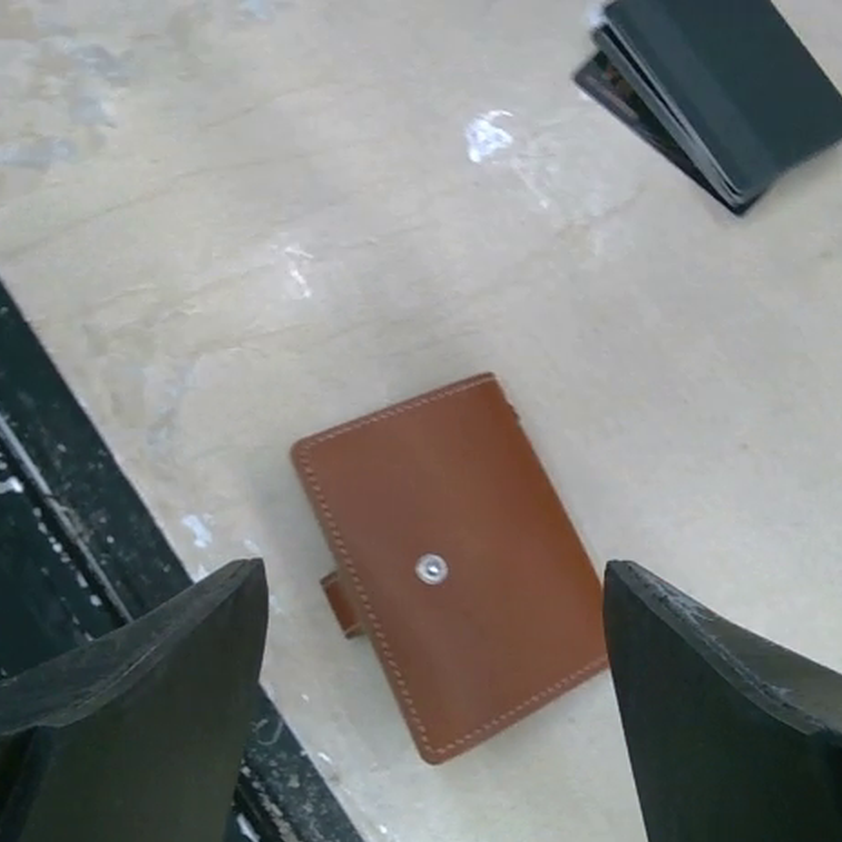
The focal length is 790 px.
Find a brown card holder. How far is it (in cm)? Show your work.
Position in the image: (465, 581)
Edge pixels: (376, 414), (526, 714)
Size in the image = √((526 - 376)² + (714 - 414)²) = 335 px
True size ≈ 10.5 cm
Depth = focal length × true size / size in the image = 790 × 10.5 / 335 = 24.8 cm
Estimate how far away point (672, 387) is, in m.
0.283
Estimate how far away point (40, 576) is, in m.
0.273
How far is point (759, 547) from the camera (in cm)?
27.3
